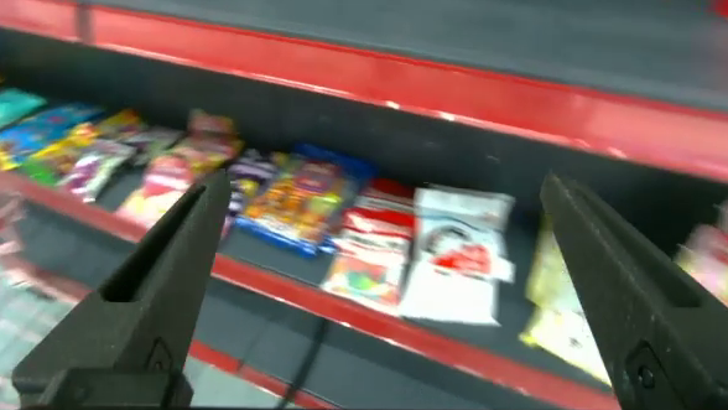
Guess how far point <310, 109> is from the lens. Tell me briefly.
From the lens, point <310, 109> is about 791 millimetres away.
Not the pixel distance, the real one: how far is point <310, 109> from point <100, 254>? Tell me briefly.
As the crow flies, point <310, 109> to point <100, 254> is 803 millimetres.
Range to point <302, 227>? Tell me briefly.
Point <302, 227> sits 691 millimetres from the camera.
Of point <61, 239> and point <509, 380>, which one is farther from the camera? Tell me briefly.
Checking point <509, 380> against point <61, 239>, the farther from the camera turns out to be point <61, 239>.
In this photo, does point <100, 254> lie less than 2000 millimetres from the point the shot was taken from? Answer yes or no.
Yes.
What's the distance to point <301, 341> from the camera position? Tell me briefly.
From the lens, point <301, 341> is about 1004 millimetres away.
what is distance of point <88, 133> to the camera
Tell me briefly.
Seen from the camera, point <88, 133> lies at a depth of 915 millimetres.
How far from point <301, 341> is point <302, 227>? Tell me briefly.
The vector from point <302, 227> to point <301, 341> has a length of 434 millimetres.
